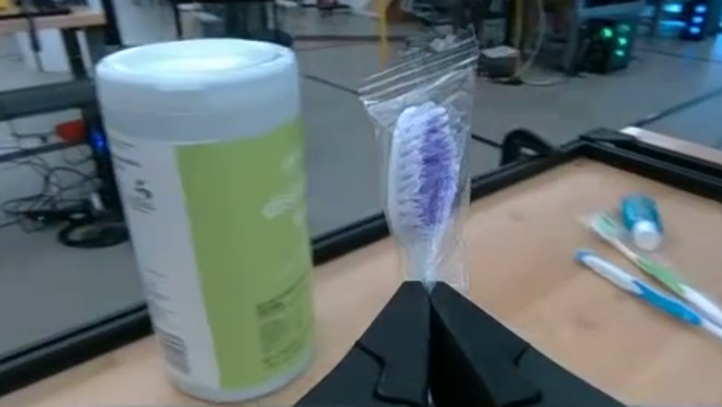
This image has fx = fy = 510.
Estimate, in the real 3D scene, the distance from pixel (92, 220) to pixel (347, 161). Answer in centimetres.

Estimated: 129 centimeters.

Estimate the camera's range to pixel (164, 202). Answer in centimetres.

27 centimeters, roughly.

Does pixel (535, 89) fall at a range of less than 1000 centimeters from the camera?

yes

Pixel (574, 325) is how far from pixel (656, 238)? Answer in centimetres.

My estimate is 16 centimeters.

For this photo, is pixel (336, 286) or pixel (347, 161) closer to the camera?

Pixel (336, 286) is closest.

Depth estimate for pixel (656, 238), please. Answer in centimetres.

Depth: 48 centimeters.

